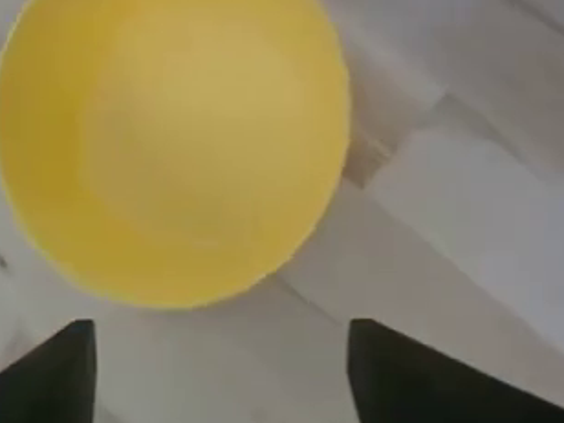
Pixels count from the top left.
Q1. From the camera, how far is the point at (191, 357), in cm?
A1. 24

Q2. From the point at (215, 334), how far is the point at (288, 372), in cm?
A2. 3

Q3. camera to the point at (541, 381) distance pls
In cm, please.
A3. 23

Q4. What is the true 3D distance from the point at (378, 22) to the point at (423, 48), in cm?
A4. 2

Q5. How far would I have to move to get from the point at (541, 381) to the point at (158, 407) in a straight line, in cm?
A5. 15

